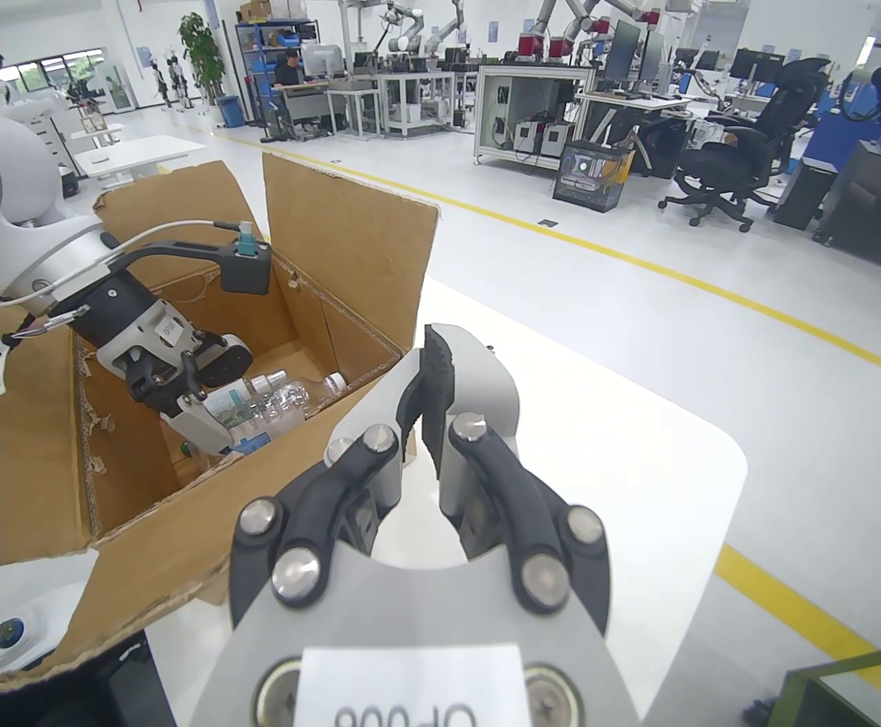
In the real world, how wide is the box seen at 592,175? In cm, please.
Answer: 50 cm
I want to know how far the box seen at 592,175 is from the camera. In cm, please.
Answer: 237 cm
